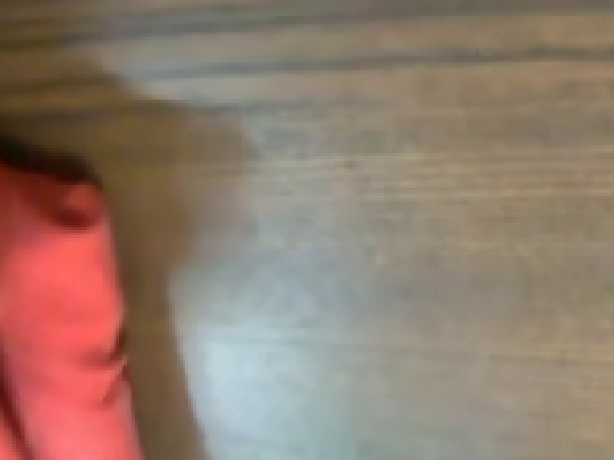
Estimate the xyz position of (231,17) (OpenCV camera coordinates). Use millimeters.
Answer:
(-15, -44, 180)

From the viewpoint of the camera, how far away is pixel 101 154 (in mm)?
218

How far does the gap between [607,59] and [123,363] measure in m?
0.161

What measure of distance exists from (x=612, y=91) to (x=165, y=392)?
0.166 m

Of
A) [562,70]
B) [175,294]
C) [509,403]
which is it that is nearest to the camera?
[562,70]

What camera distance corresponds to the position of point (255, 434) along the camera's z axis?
258mm

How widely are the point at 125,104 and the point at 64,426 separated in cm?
9.7

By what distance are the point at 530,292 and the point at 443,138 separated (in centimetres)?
4.1

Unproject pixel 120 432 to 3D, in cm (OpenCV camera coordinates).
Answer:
(-5.5, 6.0, 25.6)

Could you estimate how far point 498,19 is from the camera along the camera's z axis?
0.512 ft

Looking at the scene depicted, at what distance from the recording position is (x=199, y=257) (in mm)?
225

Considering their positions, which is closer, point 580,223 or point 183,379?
point 580,223

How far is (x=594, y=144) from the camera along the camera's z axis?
161 millimetres

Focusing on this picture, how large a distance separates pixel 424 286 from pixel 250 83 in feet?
0.200

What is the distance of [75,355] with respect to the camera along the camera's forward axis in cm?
23.3

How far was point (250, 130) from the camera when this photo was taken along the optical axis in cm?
19.5

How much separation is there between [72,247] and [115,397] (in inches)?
2.16

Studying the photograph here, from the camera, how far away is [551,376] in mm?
198

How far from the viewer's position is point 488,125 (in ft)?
0.553

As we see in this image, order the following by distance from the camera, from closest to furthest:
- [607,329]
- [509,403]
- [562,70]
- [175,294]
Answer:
[562,70] < [607,329] < [509,403] < [175,294]

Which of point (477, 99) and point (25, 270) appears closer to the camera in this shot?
point (477, 99)

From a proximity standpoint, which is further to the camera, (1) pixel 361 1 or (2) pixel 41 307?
(2) pixel 41 307

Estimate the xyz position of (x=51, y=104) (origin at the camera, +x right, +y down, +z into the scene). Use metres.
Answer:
(-0.063, -0.031, 0.216)
